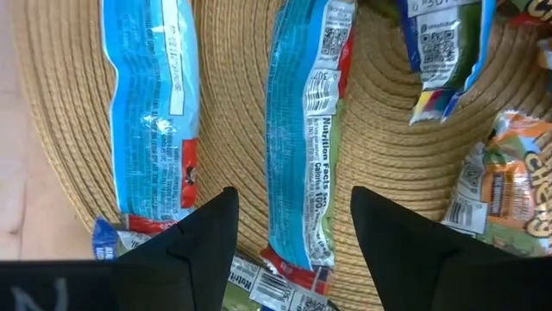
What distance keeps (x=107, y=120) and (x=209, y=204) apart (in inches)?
3.29

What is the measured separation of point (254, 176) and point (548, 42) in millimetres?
129

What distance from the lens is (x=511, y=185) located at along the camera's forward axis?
0.343 ft

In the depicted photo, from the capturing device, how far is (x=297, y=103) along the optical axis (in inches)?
4.17

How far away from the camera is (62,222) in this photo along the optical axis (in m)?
0.15

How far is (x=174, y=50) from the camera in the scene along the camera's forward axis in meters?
0.11

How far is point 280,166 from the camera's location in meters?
0.11

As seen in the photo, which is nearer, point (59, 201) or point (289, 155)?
point (289, 155)

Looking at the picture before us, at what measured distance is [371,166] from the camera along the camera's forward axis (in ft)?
0.42

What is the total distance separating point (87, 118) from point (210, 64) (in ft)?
0.22

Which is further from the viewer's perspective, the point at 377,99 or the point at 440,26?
the point at 377,99

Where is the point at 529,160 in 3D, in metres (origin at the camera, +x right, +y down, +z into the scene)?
(0.096, 0.003, 0.105)

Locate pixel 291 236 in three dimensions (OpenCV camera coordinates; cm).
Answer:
(0.7, 3.4, 11.6)

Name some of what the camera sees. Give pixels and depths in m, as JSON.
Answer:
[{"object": "round woven straw mat", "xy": [379, 122], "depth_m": 0.123}, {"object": "orange-marked bar", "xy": [509, 190], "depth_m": 0.105}, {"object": "crumpled blue-and-green bar", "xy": [444, 52], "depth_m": 0.089}]

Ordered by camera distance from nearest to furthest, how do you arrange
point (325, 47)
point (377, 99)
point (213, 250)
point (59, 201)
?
point (213, 250) < point (325, 47) < point (377, 99) < point (59, 201)

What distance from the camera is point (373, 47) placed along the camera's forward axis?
0.388ft

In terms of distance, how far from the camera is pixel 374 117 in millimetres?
123

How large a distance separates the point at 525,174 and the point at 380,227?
0.07 meters
